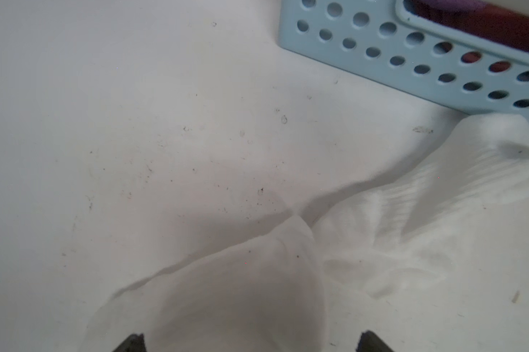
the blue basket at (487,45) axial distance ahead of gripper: 0.072 m
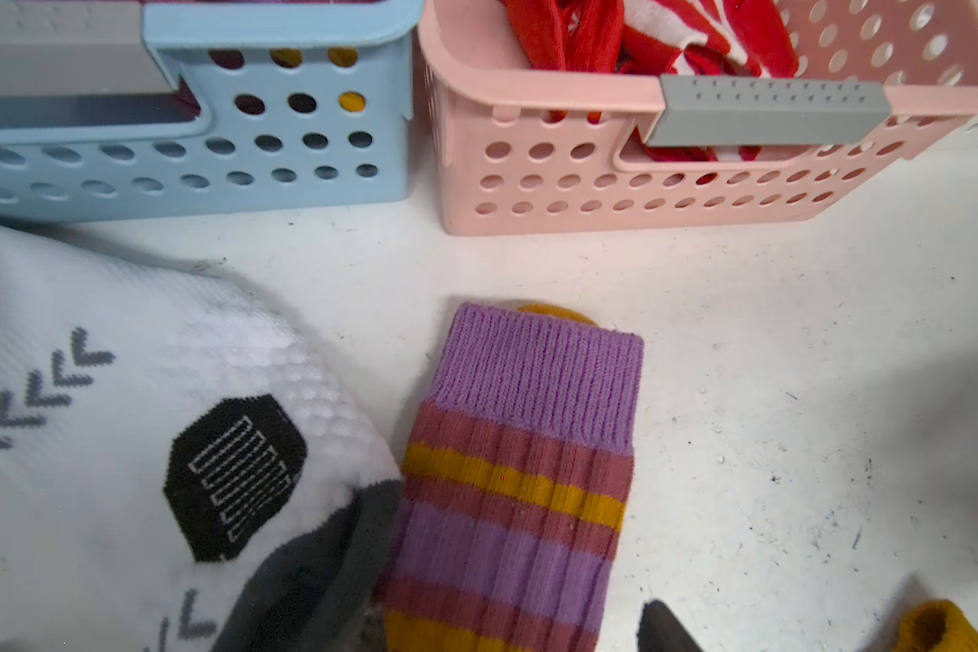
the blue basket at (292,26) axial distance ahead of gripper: 0.066 m
